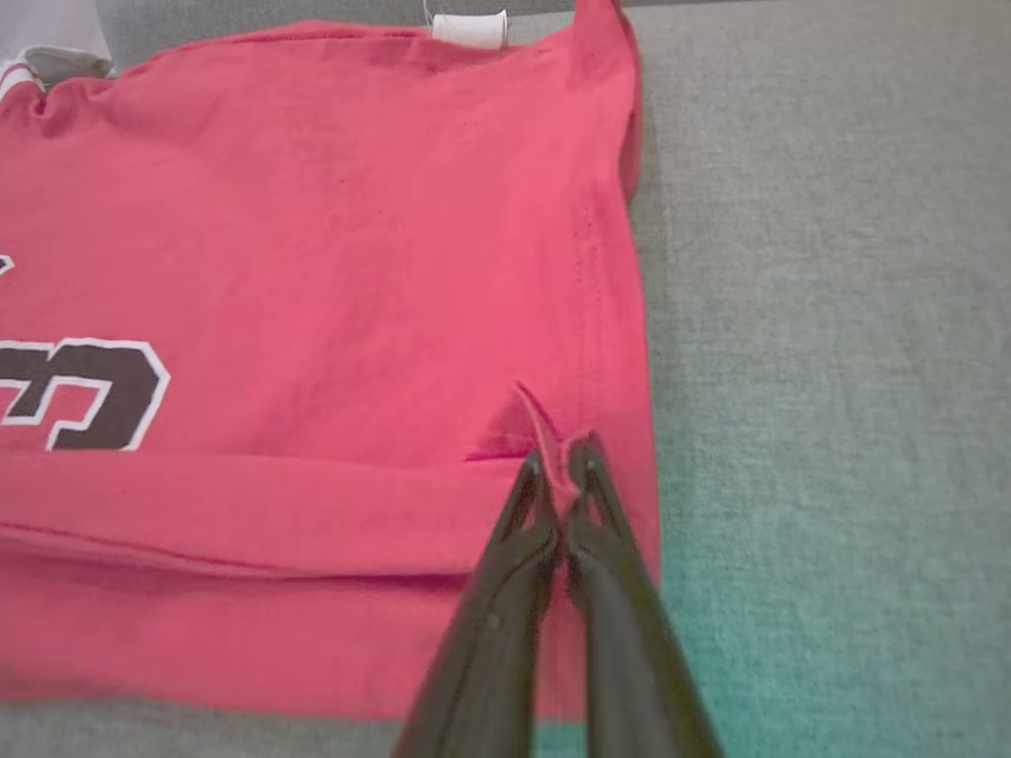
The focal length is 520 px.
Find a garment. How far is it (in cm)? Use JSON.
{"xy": [262, 298], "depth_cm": 15.3}
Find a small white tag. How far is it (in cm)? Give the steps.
Pixel: (463, 30)
Endpoints: (432, 30), (506, 30)
Size in the image = 506 - 432 = 74 px
Real size ≈ 2.8 cm
Distance = focal length · real size / size in the image = 520 · 2.8 / 74 = 19.7 cm
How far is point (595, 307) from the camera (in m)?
0.132
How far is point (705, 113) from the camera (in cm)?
17.7
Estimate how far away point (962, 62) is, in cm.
18.3
